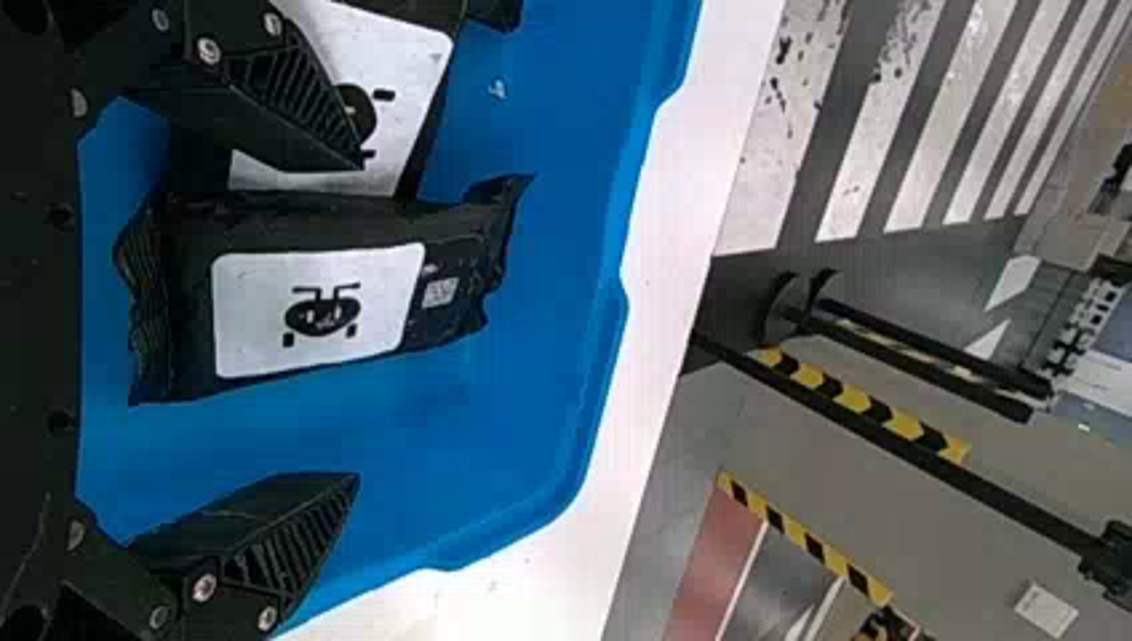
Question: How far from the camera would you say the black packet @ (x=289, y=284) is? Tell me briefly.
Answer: The camera depth at the black packet @ (x=289, y=284) is 17 cm.

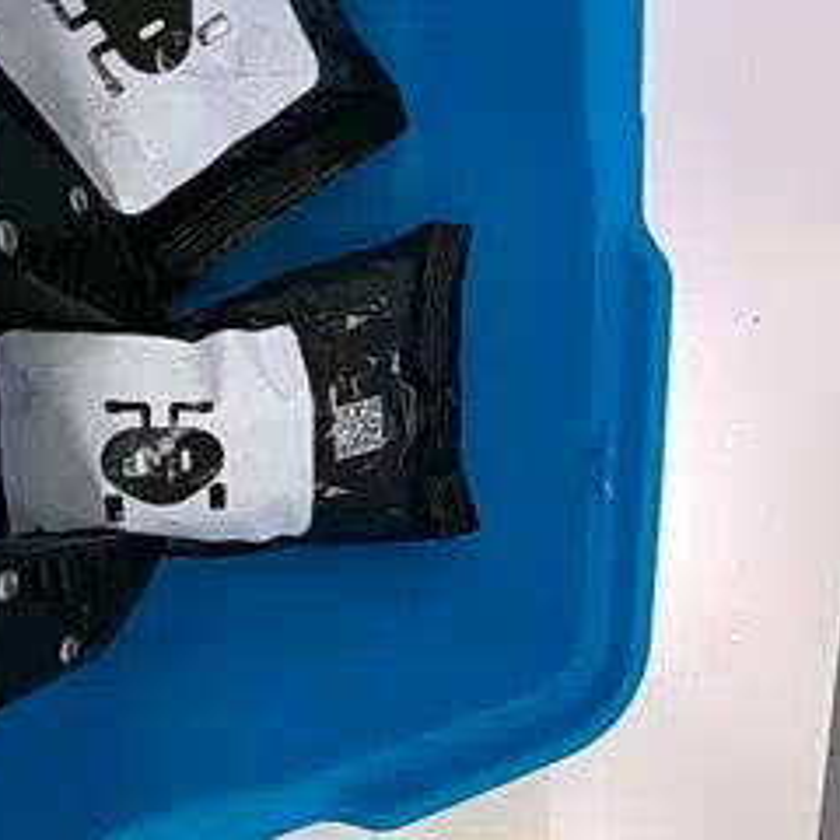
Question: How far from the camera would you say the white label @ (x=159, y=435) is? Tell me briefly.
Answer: The camera depth at the white label @ (x=159, y=435) is 17 cm.

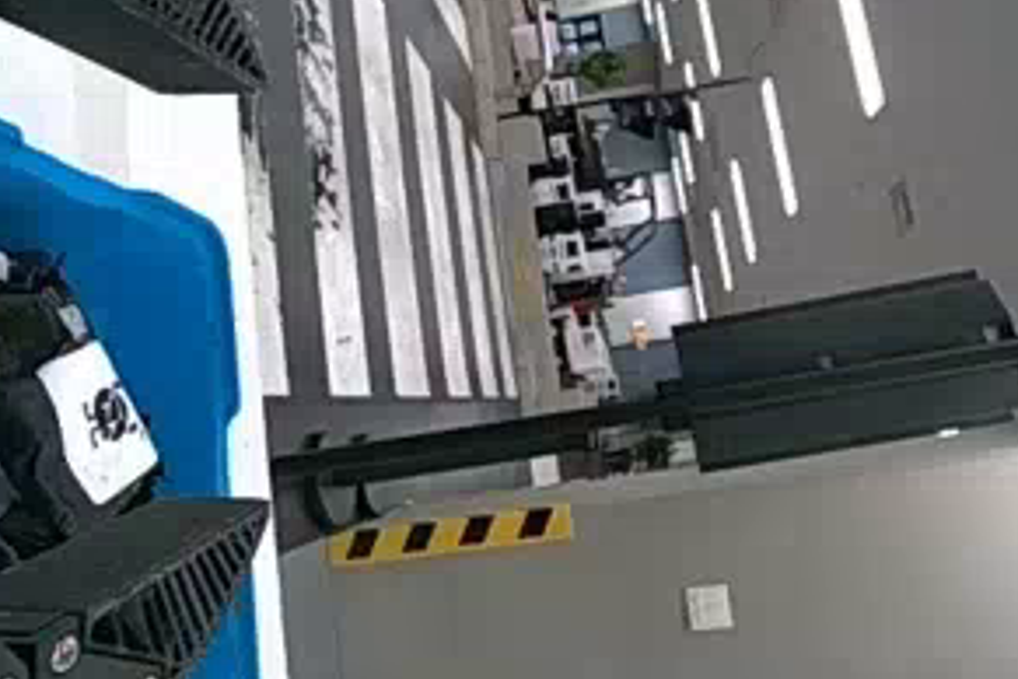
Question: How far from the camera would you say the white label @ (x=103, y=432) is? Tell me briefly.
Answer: The camera depth at the white label @ (x=103, y=432) is 34 cm.

